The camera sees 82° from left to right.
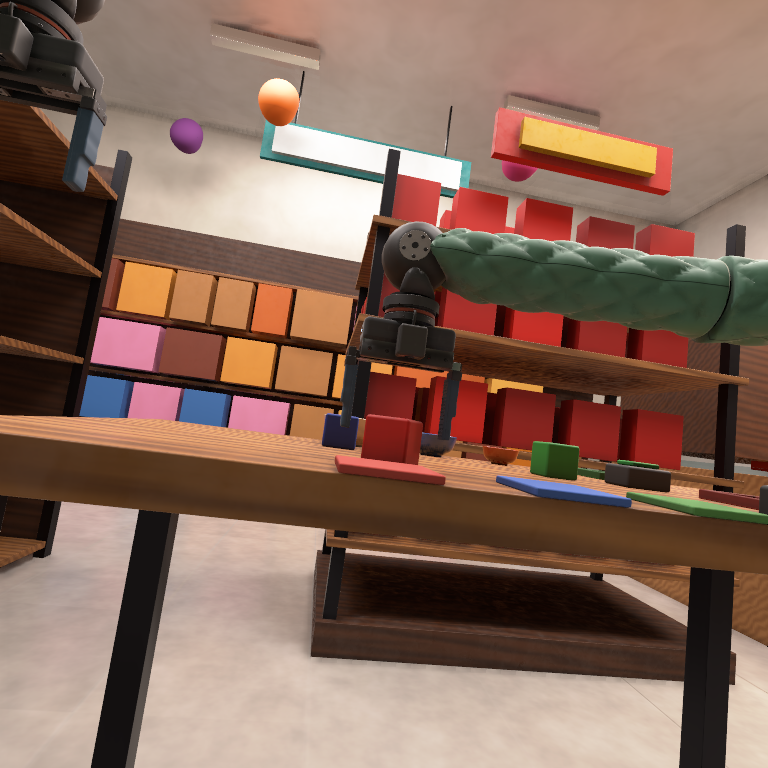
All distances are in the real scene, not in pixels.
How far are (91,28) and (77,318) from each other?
11.215ft

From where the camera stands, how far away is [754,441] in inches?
107.72

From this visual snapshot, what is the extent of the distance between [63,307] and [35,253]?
32.1 centimetres

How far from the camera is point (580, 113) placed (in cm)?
408.3

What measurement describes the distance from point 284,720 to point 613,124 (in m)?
5.145

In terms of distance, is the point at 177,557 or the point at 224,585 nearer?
the point at 224,585

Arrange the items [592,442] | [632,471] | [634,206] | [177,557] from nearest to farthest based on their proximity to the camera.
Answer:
[632,471], [592,442], [177,557], [634,206]

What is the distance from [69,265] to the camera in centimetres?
211.8

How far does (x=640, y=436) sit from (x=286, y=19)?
4037 mm

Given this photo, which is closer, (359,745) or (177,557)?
(359,745)

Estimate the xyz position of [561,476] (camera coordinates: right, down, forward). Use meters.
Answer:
(0.279, 0.145, 0.695)

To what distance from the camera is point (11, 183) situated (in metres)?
2.258

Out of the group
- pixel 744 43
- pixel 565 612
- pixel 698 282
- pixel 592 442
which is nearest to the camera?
pixel 698 282

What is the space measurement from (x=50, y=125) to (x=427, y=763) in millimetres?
2520

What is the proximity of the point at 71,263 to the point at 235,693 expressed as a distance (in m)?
1.962

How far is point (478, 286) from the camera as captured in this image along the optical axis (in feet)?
1.689

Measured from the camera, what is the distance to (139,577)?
0.846 meters

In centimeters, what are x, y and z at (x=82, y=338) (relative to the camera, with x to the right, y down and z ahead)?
(-152.1, -23.0, 223.3)

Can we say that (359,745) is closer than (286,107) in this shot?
Yes

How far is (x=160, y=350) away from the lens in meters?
3.874

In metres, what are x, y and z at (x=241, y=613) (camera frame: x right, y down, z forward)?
(-0.587, 0.945, 1.823)

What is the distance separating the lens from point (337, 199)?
5.188 meters

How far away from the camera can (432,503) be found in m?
0.364
